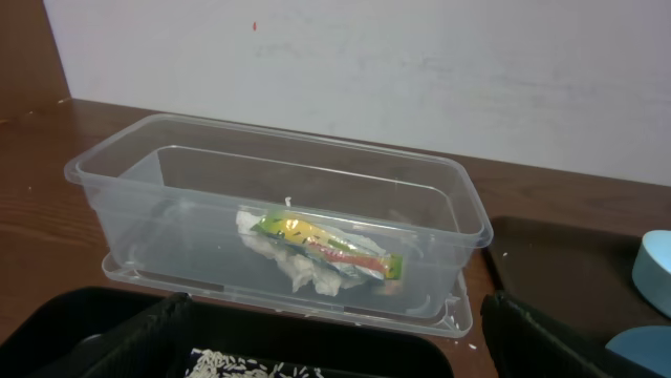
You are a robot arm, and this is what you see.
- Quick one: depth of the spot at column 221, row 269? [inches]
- around 11.4 in
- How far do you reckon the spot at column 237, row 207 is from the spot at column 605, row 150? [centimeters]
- around 64.4 cm
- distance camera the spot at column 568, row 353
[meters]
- around 0.063 m
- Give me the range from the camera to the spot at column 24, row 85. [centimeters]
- around 55.2 cm
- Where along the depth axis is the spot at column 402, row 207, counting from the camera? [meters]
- around 0.380 m
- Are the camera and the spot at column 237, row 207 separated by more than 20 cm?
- yes
